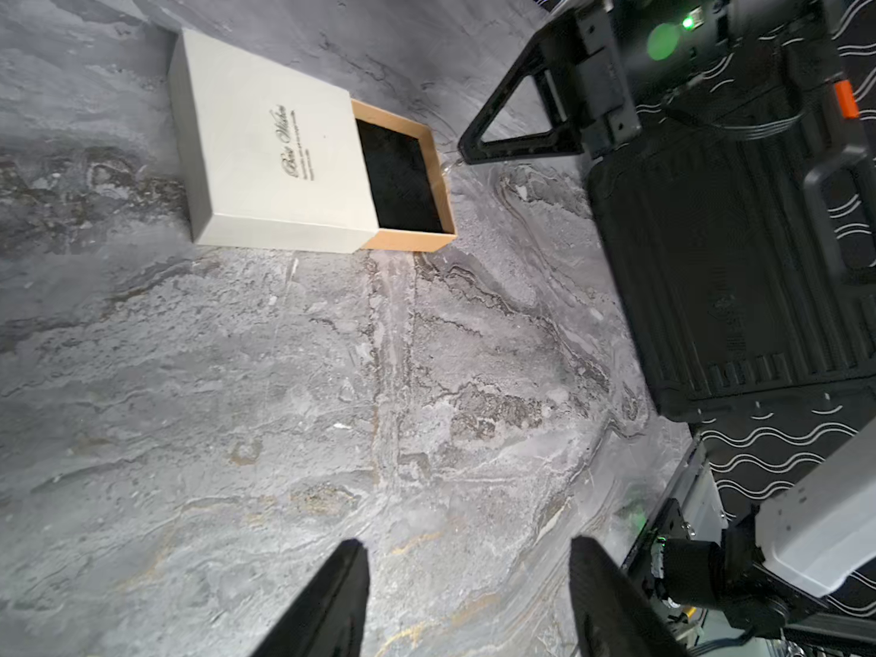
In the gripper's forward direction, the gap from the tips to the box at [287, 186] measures 6.3 inches.
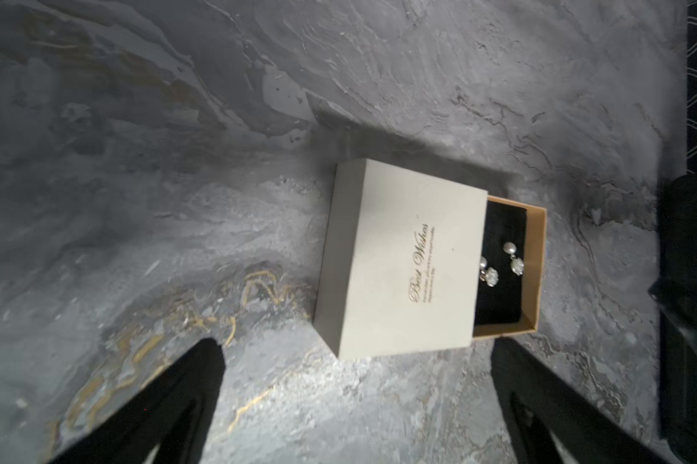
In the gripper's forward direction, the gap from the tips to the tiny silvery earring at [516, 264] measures 4.3 inches.
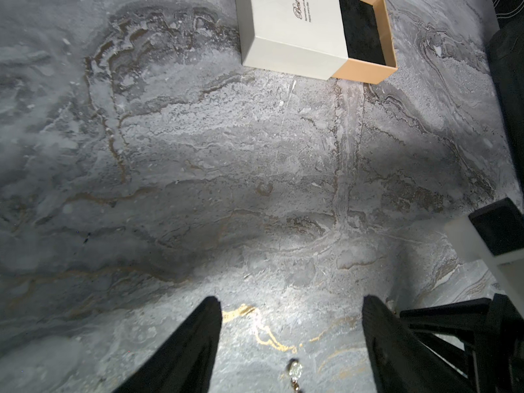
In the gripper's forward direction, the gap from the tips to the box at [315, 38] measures 6.3 inches.
